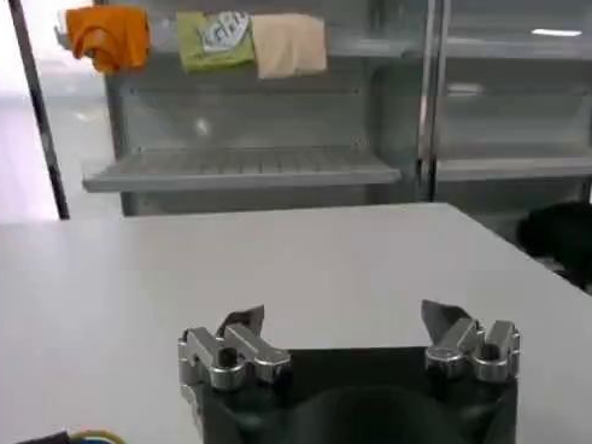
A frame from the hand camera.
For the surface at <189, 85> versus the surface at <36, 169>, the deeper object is the surface at <36, 169>.
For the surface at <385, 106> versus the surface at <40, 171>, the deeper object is the surface at <40, 171>.
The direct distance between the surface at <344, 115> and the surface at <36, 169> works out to 1.27m.
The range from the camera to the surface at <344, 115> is 1.50m.
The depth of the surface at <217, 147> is 1.52m.
